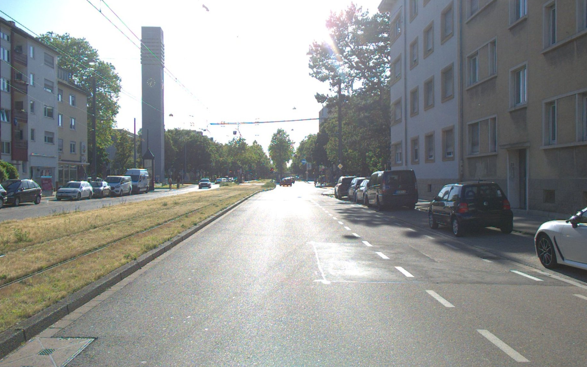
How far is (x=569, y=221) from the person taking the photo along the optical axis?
9.35m

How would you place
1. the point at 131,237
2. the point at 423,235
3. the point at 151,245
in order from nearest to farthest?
the point at 151,245 < the point at 131,237 < the point at 423,235

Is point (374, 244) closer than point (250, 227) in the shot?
Yes

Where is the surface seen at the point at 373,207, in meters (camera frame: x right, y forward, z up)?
(4.42, 28.63, -1.24)

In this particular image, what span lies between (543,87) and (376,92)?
3673cm

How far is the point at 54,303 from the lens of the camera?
5981mm

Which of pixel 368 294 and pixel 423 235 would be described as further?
pixel 423 235

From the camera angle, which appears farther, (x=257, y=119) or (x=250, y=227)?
(x=257, y=119)

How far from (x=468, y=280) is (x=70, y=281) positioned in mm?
6070

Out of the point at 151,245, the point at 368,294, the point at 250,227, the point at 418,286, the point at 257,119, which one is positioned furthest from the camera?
the point at 257,119

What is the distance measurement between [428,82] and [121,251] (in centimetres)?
2601

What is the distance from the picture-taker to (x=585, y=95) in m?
16.0

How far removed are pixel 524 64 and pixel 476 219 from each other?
8.01 meters

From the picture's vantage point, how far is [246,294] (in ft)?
23.6

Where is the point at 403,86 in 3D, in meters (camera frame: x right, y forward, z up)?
(8.15, 38.36, 6.83)

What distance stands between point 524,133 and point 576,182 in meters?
3.92

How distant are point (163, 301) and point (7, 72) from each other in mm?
51394

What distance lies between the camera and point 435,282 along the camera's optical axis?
8.22m

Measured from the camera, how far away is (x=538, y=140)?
18.5 metres

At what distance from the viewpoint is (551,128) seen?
59.2 feet

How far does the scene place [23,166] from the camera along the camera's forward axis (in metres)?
52.1

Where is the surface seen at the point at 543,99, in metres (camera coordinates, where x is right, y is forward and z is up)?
(8.73, 18.19, 2.81)

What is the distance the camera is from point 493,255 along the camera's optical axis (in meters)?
11.8
